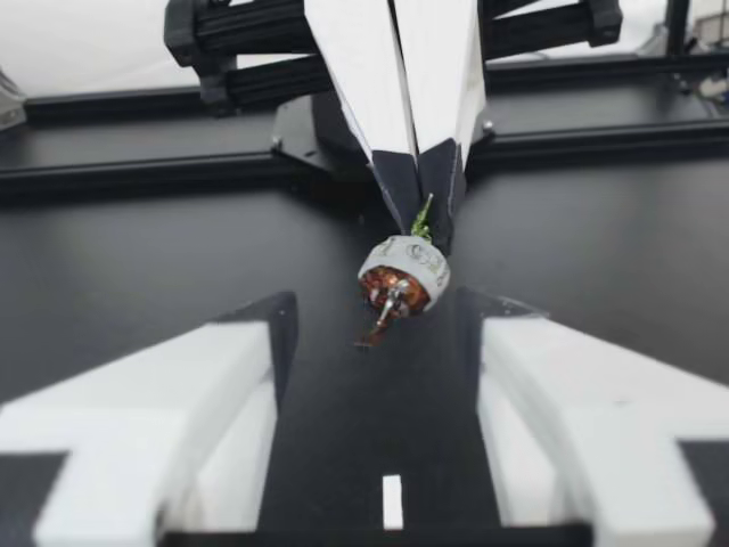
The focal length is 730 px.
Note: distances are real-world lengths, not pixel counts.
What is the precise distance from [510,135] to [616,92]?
6.28 inches

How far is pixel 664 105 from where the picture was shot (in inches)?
27.51

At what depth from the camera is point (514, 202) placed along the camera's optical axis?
1.913 feet

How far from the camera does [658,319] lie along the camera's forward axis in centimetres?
46.1

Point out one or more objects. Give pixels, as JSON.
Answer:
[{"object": "candy", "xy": [404, 275]}]

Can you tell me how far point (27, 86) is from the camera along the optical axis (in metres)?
0.838

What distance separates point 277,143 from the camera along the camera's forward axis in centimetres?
64.6

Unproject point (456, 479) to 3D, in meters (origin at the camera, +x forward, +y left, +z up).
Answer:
(0.378, -0.036, -0.109)

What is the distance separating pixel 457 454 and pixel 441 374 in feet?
0.198

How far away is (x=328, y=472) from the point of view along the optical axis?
388 mm

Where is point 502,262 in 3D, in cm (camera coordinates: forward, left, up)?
(52.2, -8.3, 0.5)

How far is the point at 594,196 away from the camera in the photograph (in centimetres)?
58.0

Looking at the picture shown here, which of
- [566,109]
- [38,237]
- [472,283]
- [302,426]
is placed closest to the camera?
[302,426]

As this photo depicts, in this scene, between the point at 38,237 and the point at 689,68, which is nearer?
the point at 38,237

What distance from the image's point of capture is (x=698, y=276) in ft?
1.614

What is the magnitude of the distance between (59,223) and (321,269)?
0.247m

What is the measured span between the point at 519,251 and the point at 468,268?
4.2 cm

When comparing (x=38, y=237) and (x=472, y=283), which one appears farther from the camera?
(x=38, y=237)
